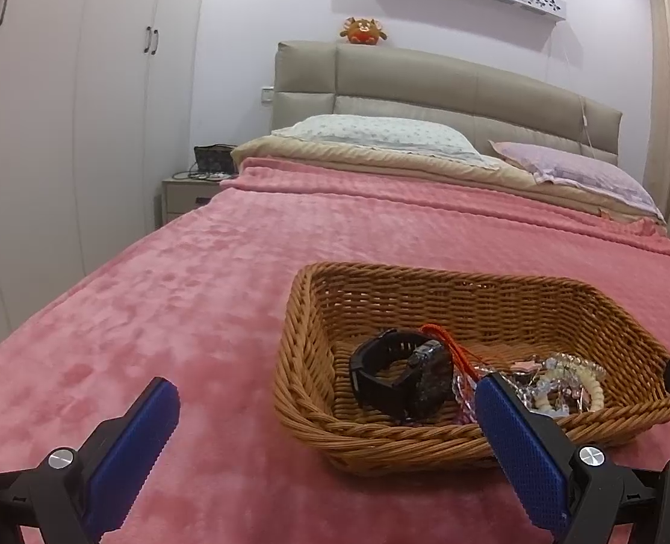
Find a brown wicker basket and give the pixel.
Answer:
[309,348]

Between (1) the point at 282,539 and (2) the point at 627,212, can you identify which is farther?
(2) the point at 627,212

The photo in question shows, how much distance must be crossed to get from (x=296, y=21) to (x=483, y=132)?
1.114 metres

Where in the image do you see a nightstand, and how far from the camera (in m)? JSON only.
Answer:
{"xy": [183, 194], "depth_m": 1.617}

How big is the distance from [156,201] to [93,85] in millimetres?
711

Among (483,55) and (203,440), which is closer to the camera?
(203,440)

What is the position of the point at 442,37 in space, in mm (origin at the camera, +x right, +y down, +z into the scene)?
(570, -1232, 1603)

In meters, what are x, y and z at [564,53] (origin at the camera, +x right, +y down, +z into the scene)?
(1.326, -1.256, 1.550)

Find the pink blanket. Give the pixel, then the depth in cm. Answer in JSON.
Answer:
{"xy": [148, 336], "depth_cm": 27.7}

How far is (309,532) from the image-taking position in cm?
14.4

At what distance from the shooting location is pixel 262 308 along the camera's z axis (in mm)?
348

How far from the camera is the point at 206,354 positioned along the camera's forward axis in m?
0.268

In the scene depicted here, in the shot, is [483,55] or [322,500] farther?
[483,55]

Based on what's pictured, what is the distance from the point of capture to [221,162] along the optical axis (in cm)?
180.6

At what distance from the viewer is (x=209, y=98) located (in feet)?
5.849

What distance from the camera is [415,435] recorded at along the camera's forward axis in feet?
0.462

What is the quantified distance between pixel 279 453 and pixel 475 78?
1.814 metres

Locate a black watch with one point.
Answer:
(389, 378)

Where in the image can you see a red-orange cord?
(449, 345)

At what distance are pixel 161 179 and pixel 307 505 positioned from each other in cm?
177.7

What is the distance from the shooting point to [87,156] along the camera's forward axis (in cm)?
105.4

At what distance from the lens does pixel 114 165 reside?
1229 millimetres
